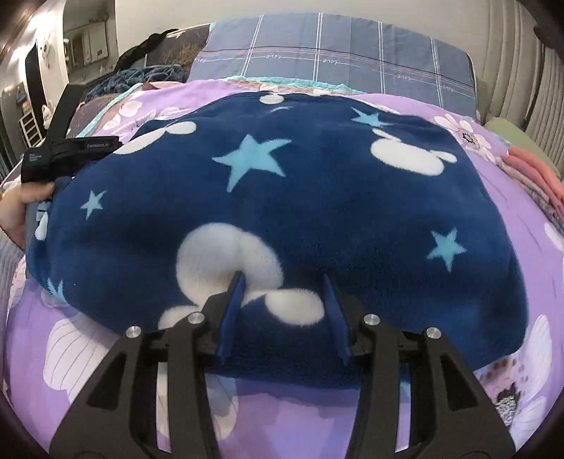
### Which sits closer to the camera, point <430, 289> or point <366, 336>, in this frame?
Point <366, 336>

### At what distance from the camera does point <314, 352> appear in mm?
83 mm

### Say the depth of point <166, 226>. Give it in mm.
107 mm

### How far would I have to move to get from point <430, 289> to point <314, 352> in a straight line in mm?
68 mm

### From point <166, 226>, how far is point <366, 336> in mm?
109 mm

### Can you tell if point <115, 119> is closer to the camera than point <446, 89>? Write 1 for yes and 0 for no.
1

